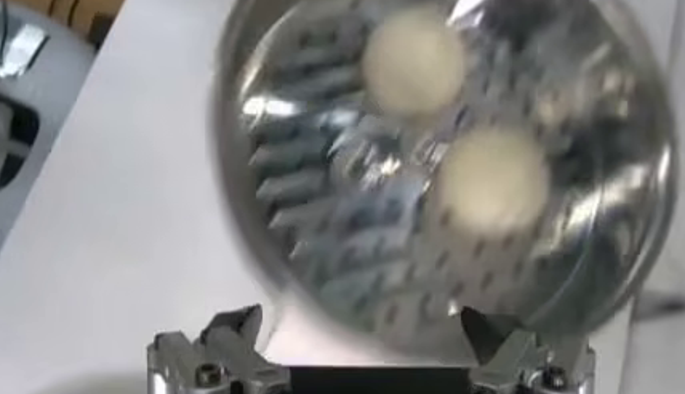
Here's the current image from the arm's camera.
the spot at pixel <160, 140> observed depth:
50cm.
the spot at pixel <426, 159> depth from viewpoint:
38cm.
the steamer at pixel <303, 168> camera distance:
37cm.
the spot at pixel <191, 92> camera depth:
52cm.
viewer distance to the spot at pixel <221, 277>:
48cm.
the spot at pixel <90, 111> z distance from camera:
49cm.
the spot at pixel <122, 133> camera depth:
49cm.
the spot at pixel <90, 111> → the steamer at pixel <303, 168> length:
25cm.
